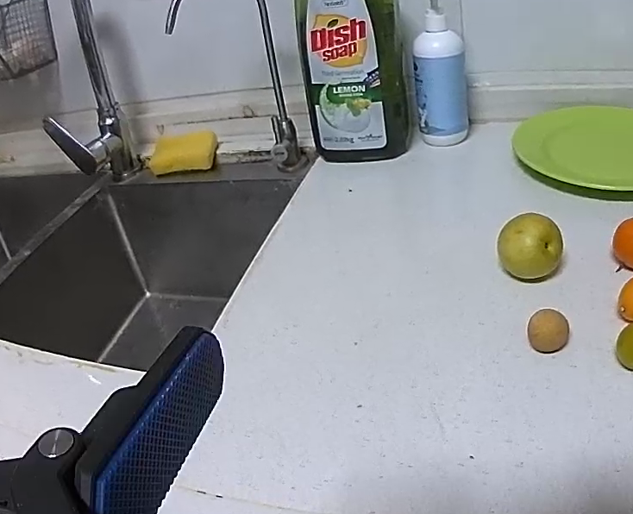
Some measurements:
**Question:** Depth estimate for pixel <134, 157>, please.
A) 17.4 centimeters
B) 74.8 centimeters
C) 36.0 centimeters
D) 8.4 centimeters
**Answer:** B

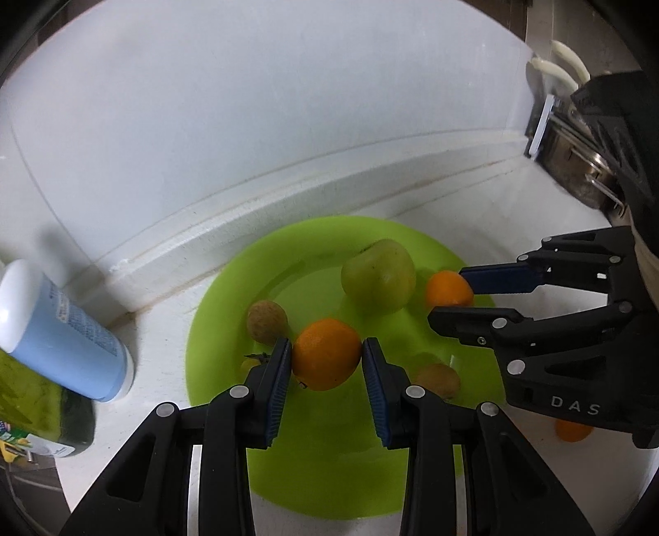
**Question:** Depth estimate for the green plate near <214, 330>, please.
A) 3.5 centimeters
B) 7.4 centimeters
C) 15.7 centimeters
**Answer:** C

